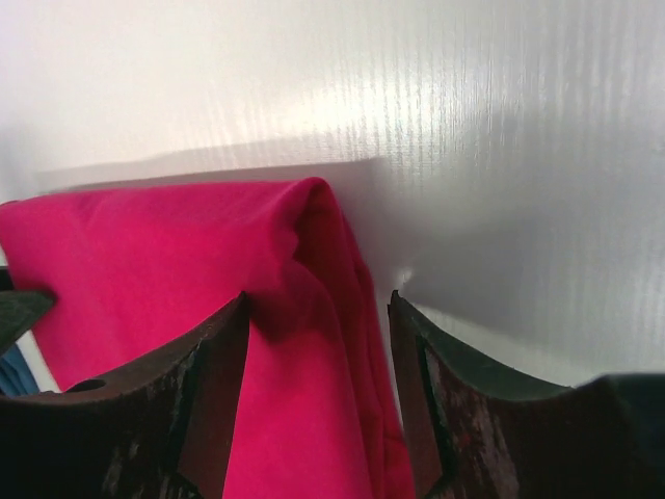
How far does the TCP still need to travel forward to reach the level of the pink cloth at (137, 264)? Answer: 3.3 centimetres
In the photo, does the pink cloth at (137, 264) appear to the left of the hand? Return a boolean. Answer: True
